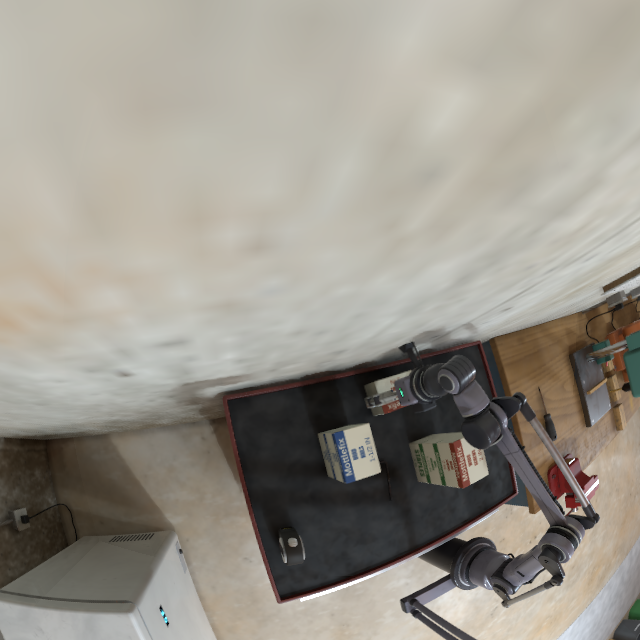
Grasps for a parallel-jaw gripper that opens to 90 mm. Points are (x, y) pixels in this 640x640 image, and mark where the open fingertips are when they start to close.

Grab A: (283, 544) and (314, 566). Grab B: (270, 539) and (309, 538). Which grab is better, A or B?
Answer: B

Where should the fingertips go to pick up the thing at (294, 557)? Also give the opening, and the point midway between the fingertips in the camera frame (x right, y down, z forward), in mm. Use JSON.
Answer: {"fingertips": [[275, 548], [306, 544]], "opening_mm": 60, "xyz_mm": [-55, 429, 515]}

